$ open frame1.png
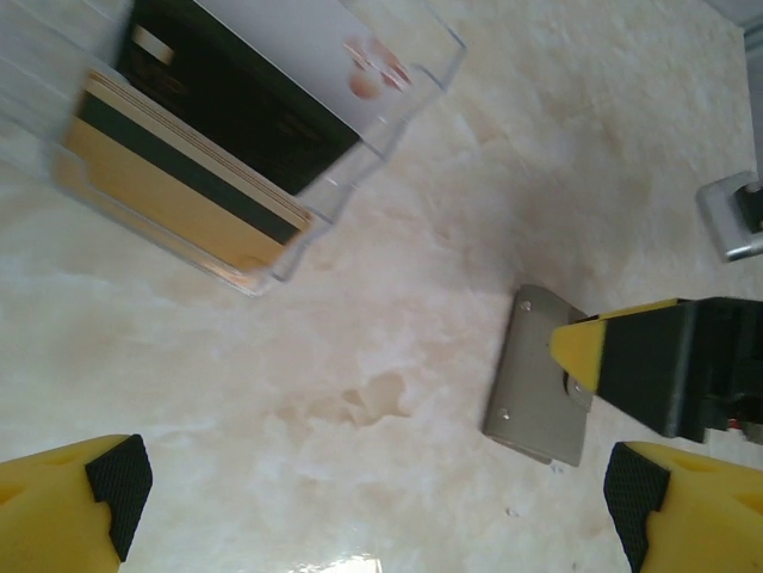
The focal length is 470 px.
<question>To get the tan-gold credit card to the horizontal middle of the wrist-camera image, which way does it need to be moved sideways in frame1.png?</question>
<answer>right</answer>
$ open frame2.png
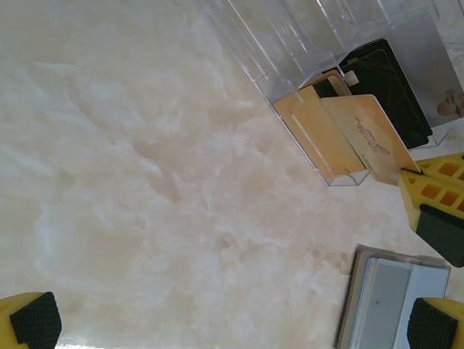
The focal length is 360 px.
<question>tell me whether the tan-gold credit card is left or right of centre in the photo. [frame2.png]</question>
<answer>right</answer>
